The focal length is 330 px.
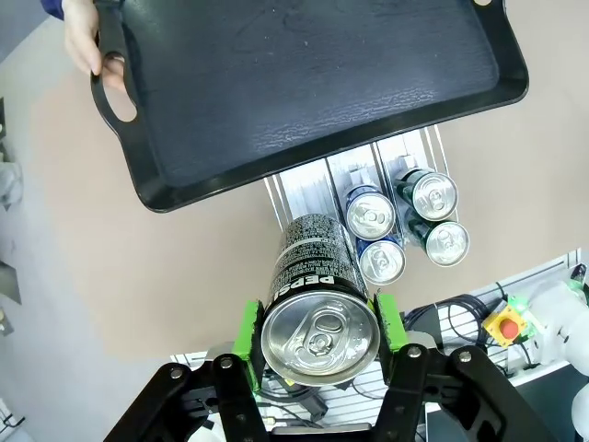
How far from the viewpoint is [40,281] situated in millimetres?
1389

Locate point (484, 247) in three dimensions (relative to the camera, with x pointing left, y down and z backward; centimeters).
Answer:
(-30.8, 3.5, -47.5)

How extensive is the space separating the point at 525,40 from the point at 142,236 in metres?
0.74

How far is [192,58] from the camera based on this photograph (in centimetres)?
29.8

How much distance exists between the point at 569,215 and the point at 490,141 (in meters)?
0.21

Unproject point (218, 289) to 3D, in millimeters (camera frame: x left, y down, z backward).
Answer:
(126, 109, -548)

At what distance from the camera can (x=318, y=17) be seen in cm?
27.5

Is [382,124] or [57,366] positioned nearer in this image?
[382,124]

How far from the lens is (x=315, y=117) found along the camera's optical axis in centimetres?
30.1

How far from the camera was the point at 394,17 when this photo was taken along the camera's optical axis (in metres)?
0.27

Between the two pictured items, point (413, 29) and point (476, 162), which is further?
point (476, 162)

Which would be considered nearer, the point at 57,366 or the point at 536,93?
the point at 536,93

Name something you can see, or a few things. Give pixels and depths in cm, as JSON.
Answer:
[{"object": "tray", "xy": [304, 84], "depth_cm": 29.4}, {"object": "Pepsi can", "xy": [313, 276], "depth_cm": 13.8}]

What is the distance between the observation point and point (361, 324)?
0.13m

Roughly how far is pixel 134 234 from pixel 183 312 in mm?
166

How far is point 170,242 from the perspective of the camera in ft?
1.77

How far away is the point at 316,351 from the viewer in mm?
131

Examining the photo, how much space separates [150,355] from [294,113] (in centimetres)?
56.3
